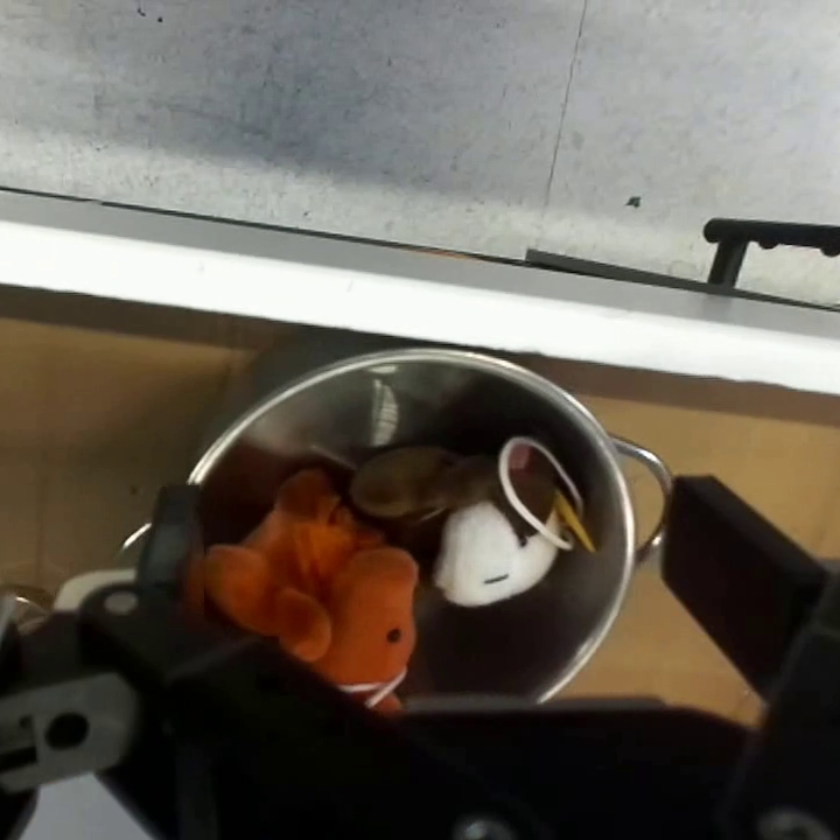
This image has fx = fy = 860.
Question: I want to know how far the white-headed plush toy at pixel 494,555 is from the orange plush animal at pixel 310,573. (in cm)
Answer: 5.1 centimeters

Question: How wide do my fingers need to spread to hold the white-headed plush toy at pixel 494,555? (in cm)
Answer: 3.0 centimeters

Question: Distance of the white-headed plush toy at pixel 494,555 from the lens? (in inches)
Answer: 9.3 inches

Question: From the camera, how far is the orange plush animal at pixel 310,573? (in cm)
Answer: 23.8 centimeters

